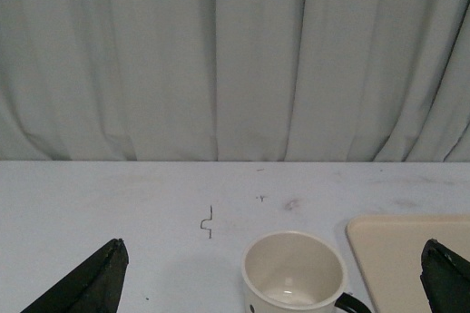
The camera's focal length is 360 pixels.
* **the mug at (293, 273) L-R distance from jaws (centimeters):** right: 5.6
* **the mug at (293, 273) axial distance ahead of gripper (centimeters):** 20.2
